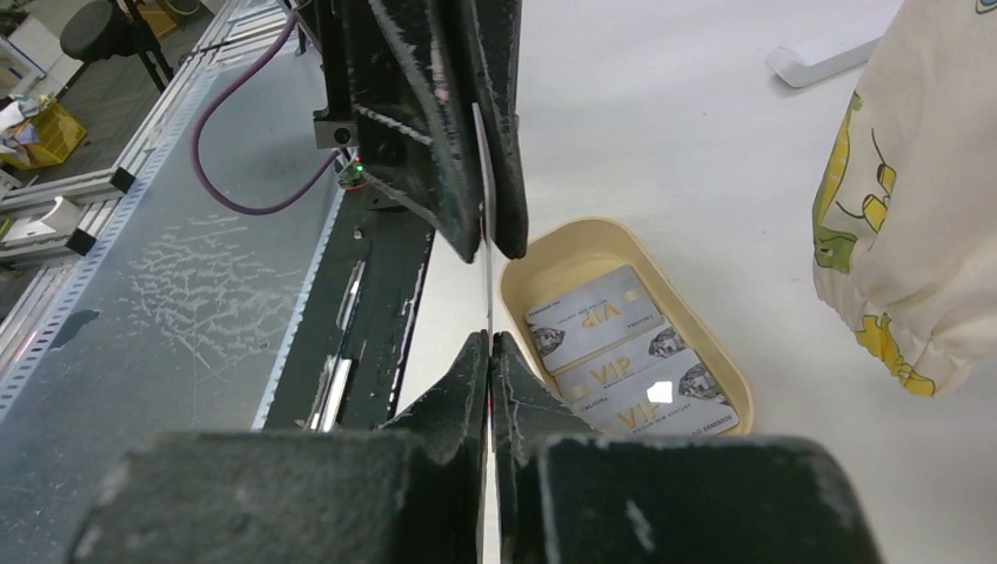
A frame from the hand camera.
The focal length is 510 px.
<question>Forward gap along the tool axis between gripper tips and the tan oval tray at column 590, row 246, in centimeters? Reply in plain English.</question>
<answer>Ignoring sideways offset, the tan oval tray at column 590, row 246 is ahead of the fingertips along the gripper's pointing direction by 18.0 cm.</answer>
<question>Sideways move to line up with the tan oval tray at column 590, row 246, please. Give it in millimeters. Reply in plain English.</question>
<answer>The left/right displacement of the tan oval tray at column 590, row 246 relative to the tool tip is 72 mm right.</answer>
